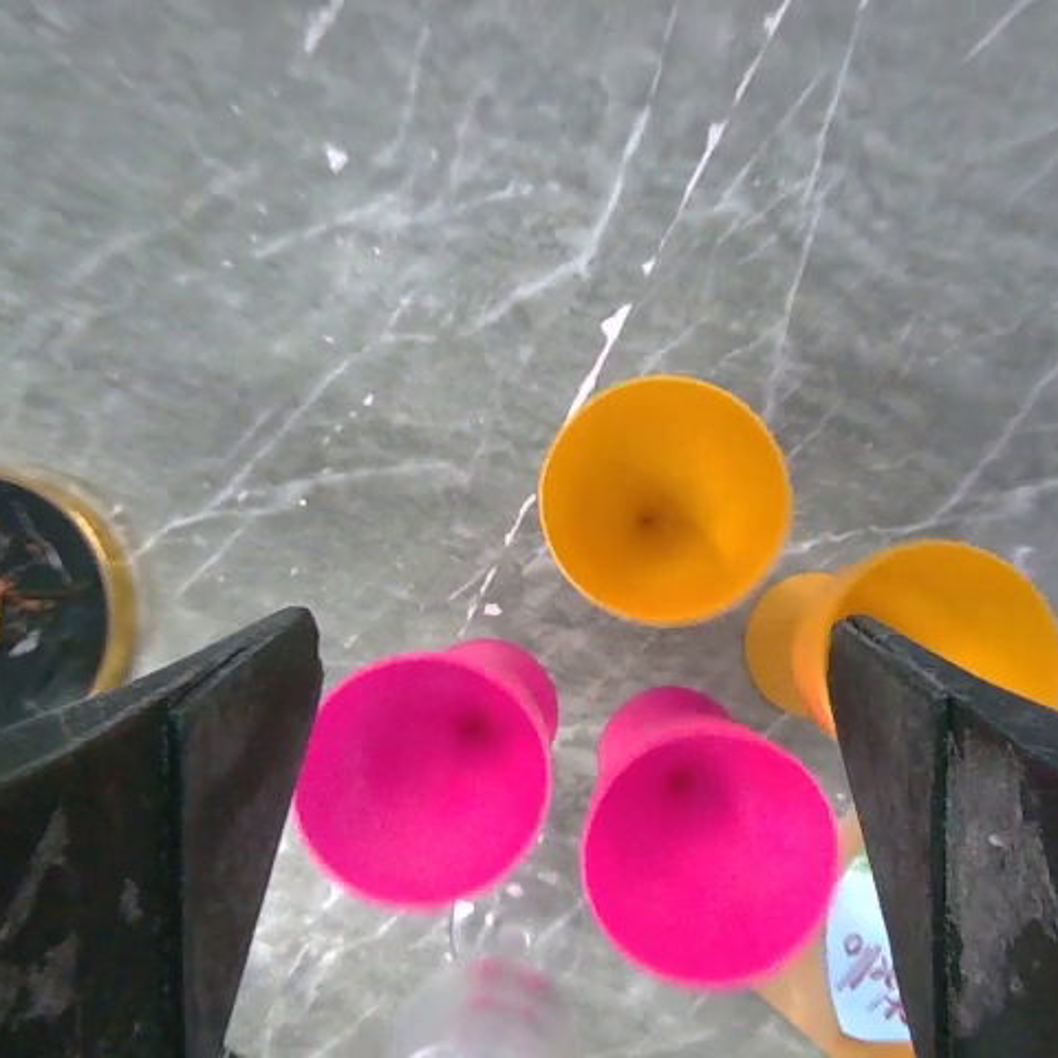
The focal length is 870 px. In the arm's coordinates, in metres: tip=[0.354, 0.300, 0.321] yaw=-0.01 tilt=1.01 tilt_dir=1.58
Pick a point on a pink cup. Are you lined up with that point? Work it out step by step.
Pink cup: pixel (710, 847)
Spot straight below the gripper: (613, 628)
Gap right in the picture: about 0.041 m
Gap up in the picture: about -0.090 m
Picture right, in the arm's axes = (cos(yaw), sin(yaw)) = (cos(-0.01), sin(-0.01)) = (1.000, -0.010)
Picture up, in the arm's axes = (-sin(yaw), cos(yaw)) = (0.010, 1.000)
Move = gap right * picture right + gap up * picture up = 0.041 * (1.000, -0.010) + (-0.090) * (0.010, 1.000) = (0.040, -0.090) m
Goal = tip + move = (0.354, 0.300) + (0.040, -0.090) = (0.394, 0.210) m
Length of the move = sqrt(0.040^2 + (-0.090)^2) = 0.098 m
Lined up (within 0.02 m)? 0.098 >= 0.02, so no
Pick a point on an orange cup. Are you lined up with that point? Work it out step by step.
Orange cup: pixel (642, 479)
Spot straight below the gripper: (613, 628)
Gap right in the picture: about 0.012 m
Gap up in the picture: about 0.057 m
Picture right, in the arm's axes = (cos(yaw), sin(yaw)) = (cos(-0.01), sin(-0.01)) = (1.000, -0.010)
Picture up, in the arm's axes = (-sin(yaw), cos(yaw)) = (0.010, 1.000)
Move = gap right * picture right + gap up * picture up = 0.012 * (1.000, -0.010) + 0.057 * (0.010, 1.000) = (0.013, 0.057) m
Goal = tip + move = (0.354, 0.300) + (0.013, 0.057) = (0.367, 0.357) m
Length of the move = sqrt(0.013^2 + 0.057^2) = 0.058 m
Lined up (within 0.02 m)? 0.058 >= 0.02, so no
